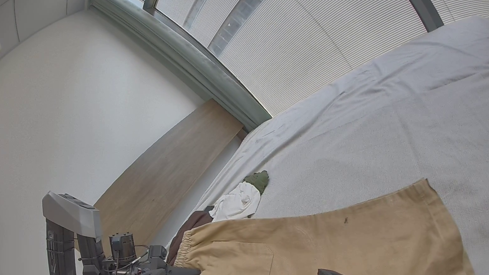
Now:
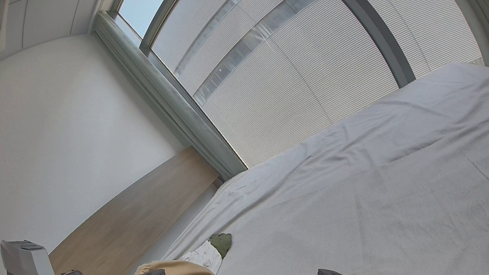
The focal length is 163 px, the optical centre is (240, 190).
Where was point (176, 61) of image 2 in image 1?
[183, 15]
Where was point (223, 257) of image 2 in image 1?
[261, 192]
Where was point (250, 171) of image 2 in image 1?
[277, 117]
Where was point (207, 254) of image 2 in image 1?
[244, 191]
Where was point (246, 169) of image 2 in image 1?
[270, 117]
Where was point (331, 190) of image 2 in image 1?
[373, 116]
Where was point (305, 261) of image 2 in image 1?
[357, 179]
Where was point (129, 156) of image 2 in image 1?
[149, 115]
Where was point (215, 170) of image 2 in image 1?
[239, 121]
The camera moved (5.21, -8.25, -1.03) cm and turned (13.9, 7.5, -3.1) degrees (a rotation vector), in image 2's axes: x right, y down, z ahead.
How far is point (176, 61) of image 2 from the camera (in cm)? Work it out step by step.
Same point in image 1: (183, 15)
Lens distortion: too large to triangulate
Depth ≈ 119.8 cm
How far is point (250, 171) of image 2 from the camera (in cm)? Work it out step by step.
Same point in image 1: (277, 117)
Lens distortion: small
Without the rotation = (277, 117) rotated by (-13.9, -7.5, 3.1) degrees = (256, 163)
Shift in y = 163 - 171 = -8 px, too small to triangulate
Depth ≈ 124.8 cm
